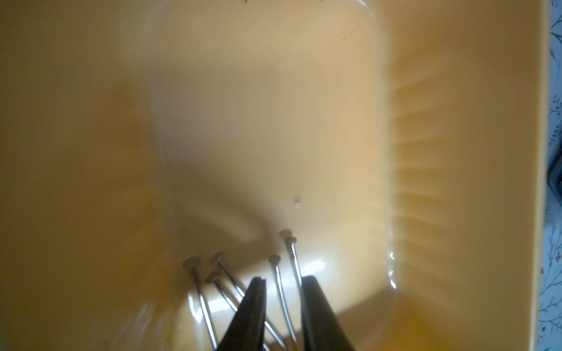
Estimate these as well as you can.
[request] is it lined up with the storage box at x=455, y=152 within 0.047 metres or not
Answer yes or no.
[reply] No
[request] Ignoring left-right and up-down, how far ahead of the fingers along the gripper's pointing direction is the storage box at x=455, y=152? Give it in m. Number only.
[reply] 0.03
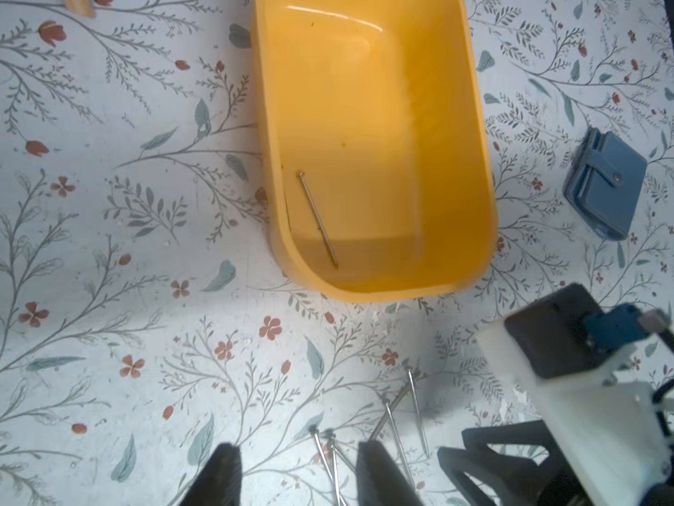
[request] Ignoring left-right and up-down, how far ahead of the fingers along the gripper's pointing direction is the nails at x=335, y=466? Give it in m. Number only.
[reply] 0.09
